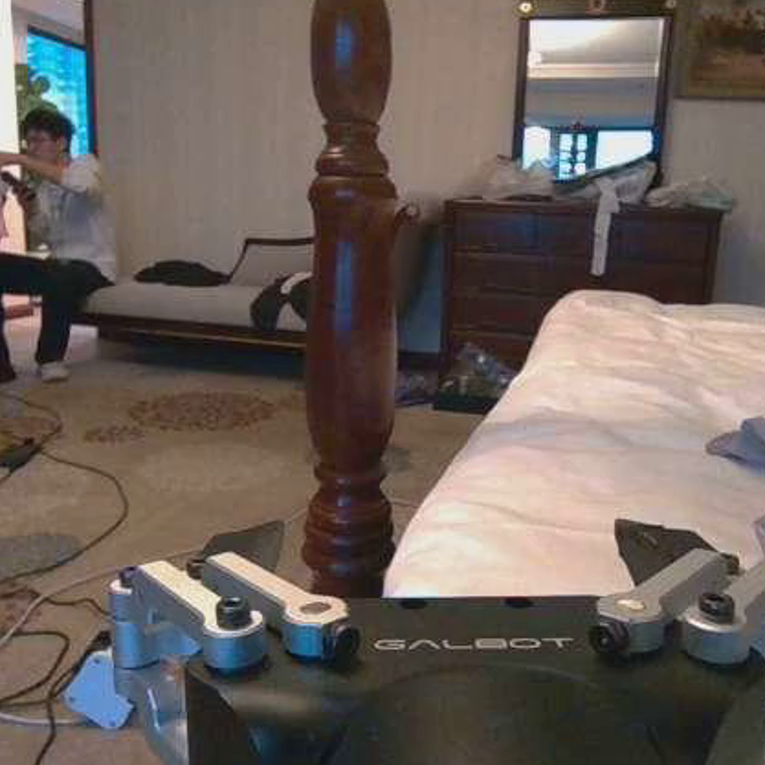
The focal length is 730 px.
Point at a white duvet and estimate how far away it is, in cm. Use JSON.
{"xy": [631, 378], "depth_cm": 78.7}
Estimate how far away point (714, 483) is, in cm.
48.8
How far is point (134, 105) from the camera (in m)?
4.013
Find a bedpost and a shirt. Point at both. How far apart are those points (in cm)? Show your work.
Bedpost: pixel (354, 195), depth ≈ 70.4 cm
Shirt: pixel (72, 222), depth ≈ 338.8 cm
Gap in the image plane ≈ 162.9 cm
Depth gap = 338.8 − 70.4 = 268.4 cm
Distance = √(gap in the image plane² + depth gap²) = √(162.9² + 268.4²) = 314.0 cm
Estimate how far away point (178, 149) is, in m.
3.997
